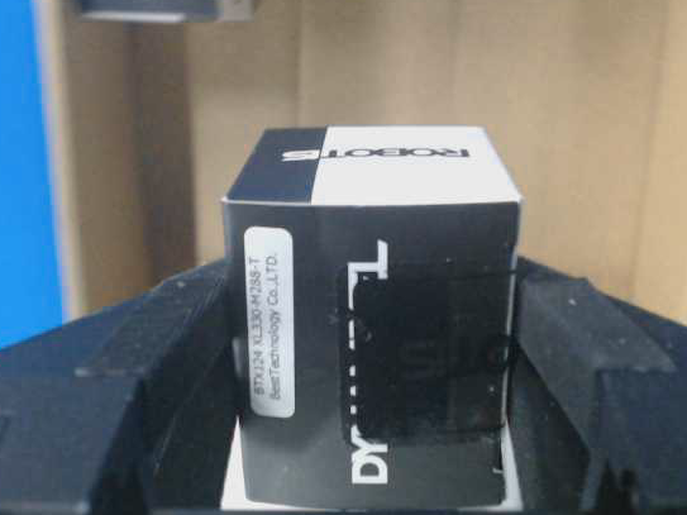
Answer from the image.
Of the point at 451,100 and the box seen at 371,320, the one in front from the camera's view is the box seen at 371,320.
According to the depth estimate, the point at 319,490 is 6 inches from the camera.
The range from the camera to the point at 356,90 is 13 inches.
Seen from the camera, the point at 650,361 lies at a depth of 4 inches.
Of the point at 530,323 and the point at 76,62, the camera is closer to the point at 530,323.
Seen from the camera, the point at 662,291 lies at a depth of 12 inches.
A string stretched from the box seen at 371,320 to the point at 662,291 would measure 8 inches.
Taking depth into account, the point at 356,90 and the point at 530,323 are 8 inches apart.
